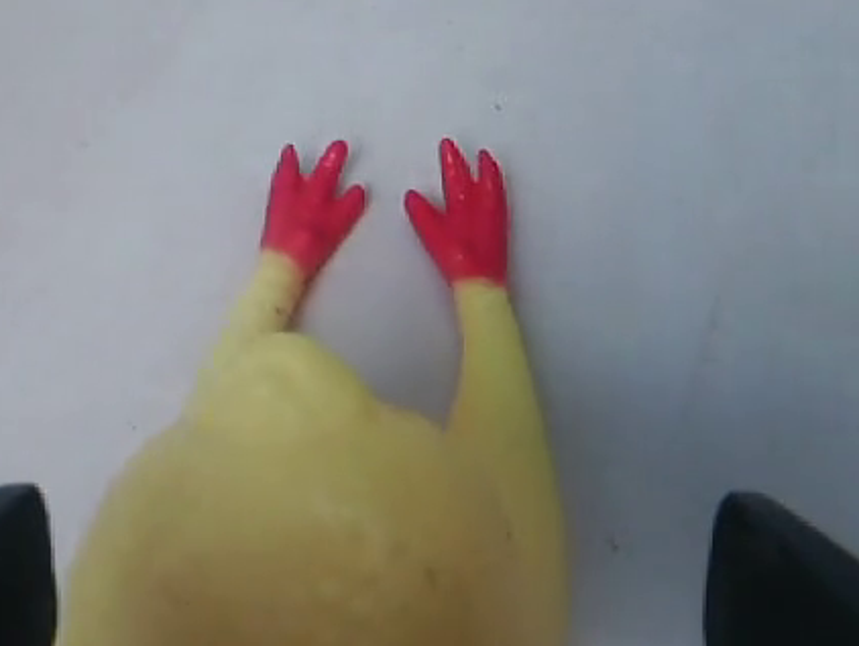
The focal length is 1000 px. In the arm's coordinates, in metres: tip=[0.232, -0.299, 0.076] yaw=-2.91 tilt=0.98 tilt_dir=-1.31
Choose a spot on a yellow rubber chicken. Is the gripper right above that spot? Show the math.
Yellow rubber chicken: pixel (316, 622)
Going straight down, the gripper lands at: (392, 623)
Offset right in the picture ≈ -0.010 m
Offset up in the picture ≈ 0.000 m
Picture right, in the arm's axes = (cos(yaw), sin(yaw)) = (cos(-2.91), sin(-2.91)) = (-0.973, -0.230)
Picture up, in the arm's axes = (-sin(yaw), cos(yaw)) = (0.230, -0.973)
Move = offset right × picture right + offset up × picture up = -0.010 × (-0.973, -0.230) + 0.000 × (0.230, -0.973) = (0.010, 0.002) m
New position = tip + move = (0.232, -0.299) + (0.010, 0.002) = (0.242, -0.297) m
Length of the move = √(0.010² + 0.002²) = 0.010 m
Lined up (within 0.02 m)? 0.010 < 0.02, so yes
